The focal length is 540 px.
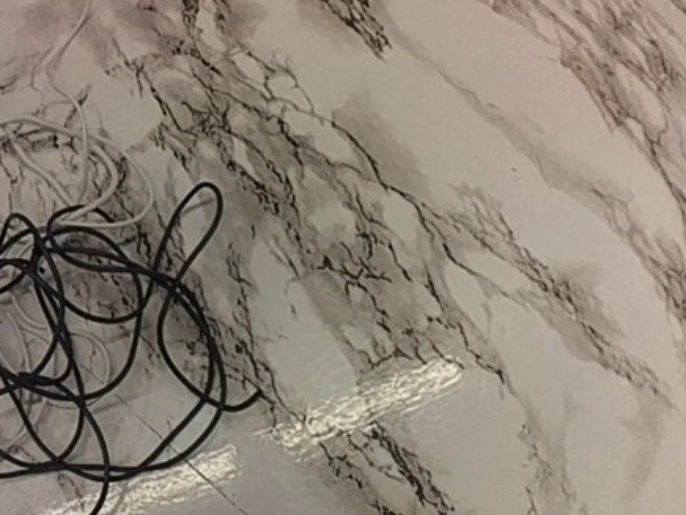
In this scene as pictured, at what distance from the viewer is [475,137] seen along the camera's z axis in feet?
0.759

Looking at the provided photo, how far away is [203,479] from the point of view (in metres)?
0.164

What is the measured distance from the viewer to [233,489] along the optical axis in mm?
165

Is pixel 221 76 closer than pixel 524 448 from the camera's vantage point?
No

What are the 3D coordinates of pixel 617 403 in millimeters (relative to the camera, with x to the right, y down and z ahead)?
(113, 56, 196)

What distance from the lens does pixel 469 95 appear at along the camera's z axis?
0.240 metres

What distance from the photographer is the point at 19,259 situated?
0.174 m

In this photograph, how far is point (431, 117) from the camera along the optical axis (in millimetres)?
232

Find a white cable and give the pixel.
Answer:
(84,164)

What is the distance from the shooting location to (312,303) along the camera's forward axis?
193mm

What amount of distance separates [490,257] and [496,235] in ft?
0.034

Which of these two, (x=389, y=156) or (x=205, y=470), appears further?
(x=389, y=156)

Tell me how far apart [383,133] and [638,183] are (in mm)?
129

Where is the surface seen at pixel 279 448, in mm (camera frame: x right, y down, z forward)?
(-21, 63, 172)

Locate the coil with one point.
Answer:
(30, 344)

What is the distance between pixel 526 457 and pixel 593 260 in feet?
0.293

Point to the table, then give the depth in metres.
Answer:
(548, 243), 0.217 metres

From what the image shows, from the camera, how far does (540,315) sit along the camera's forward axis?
204 millimetres

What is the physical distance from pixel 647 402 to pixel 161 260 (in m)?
0.203
